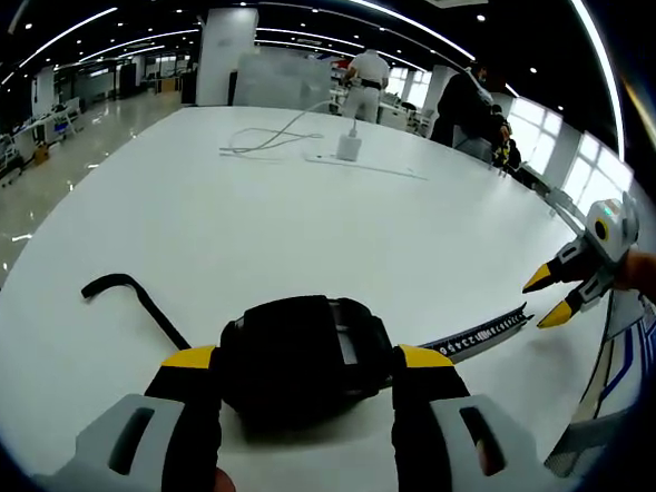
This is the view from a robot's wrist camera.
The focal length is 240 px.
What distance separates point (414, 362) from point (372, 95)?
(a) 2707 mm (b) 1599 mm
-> (a)
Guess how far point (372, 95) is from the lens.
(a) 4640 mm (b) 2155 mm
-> (b)
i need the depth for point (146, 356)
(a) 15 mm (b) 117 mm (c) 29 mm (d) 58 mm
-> (b)
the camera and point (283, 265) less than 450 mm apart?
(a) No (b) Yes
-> (b)
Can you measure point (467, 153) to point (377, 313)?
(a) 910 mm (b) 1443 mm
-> (b)
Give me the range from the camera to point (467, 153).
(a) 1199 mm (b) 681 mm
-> (a)
